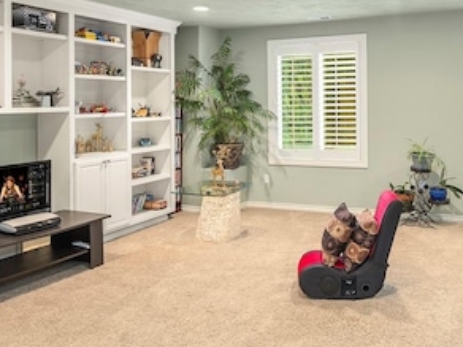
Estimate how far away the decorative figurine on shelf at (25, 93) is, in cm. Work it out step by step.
Edges: (23, 78), (23, 107)
Real size ≈ 27.2 cm
Apparent size = 107 - 78 = 29 px
Focal length ≈ 550 px
Depth = focal length · real size / apparent size = 550 · 27.2 / 29 = 515.9 cm
